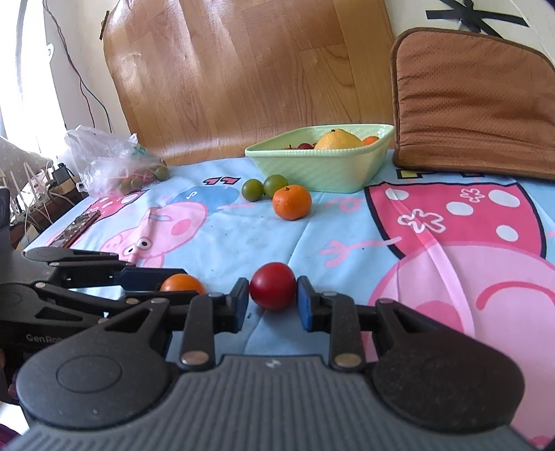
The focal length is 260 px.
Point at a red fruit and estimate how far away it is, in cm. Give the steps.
Position in the image: (272, 287)
Endpoints: (272, 262), (272, 310)
Size in pixels = 310 − 262 = 48 px
Real size ≈ 2.7 cm
Distance from the camera = focal length × real size ÷ size in pixels = 260 × 2.7 ÷ 48 = 14.6 cm
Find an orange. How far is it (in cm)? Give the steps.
Position in the image: (291, 202)
Endpoints: (273, 208), (310, 196)
Size in pixels = √((310 − 273)² + (208 − 196)²) = 39 px
Real size ≈ 3.8 cm
Distance from the camera = focal length × real size ÷ size in pixels = 260 × 3.8 ÷ 39 = 25.3 cm
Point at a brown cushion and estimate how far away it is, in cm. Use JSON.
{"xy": [475, 99], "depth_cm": 31.1}
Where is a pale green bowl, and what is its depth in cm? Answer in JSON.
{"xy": [342, 169], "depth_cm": 26.1}
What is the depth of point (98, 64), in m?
0.604
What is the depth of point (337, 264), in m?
0.185
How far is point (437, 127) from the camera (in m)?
0.370
